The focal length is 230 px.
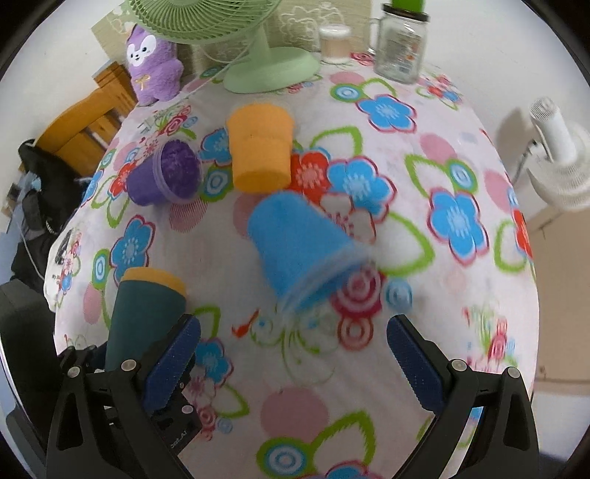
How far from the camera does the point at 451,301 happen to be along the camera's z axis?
0.165m

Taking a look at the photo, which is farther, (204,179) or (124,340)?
(204,179)

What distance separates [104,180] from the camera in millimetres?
291

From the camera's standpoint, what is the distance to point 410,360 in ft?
0.270

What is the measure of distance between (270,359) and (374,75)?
1.421 ft

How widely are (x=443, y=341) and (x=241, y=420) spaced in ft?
0.626

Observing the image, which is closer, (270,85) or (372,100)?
(372,100)

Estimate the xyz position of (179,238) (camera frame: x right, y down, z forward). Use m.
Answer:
(-0.123, -0.015, 0.222)

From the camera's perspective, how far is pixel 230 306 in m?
0.192

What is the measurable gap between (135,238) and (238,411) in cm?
22.8

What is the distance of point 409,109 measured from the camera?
0.802 ft

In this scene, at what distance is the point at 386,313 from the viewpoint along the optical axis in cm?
17.2

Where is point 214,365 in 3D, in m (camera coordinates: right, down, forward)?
(-0.071, 0.102, 0.176)

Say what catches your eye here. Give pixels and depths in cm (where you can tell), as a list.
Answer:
- purple plush toy (151, 67)
- glass jar (399, 43)
- orange cup (260, 150): 17.9 cm
- green fan (272, 67): 28.6 cm
- blue cup (295, 250): 13.2 cm
- purple cup (162, 177): 17.7 cm

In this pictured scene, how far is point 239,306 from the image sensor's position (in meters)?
0.191

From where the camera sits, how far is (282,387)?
16.4 centimetres

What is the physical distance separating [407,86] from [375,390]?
42.1cm

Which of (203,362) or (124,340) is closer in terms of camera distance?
(124,340)
